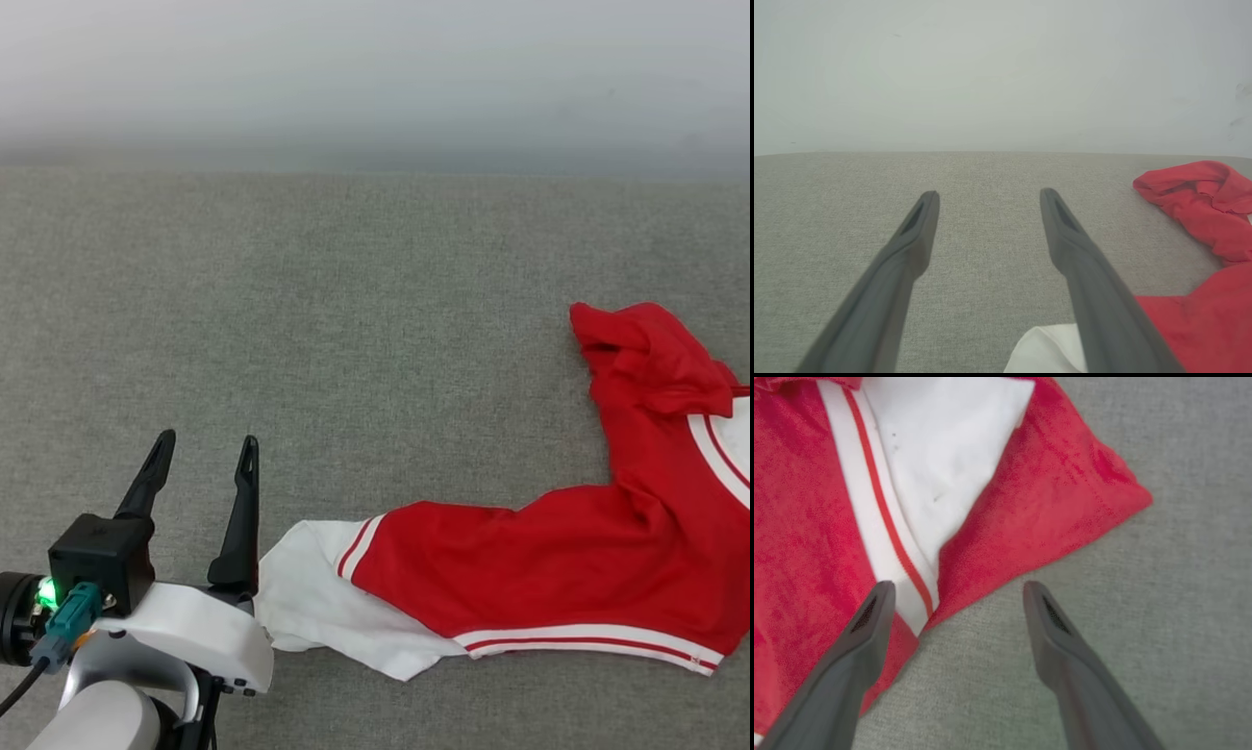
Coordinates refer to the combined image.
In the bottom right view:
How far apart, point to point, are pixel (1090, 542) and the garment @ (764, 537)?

13.6 cm

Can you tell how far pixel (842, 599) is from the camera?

12.7 cm

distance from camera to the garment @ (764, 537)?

11.5 cm

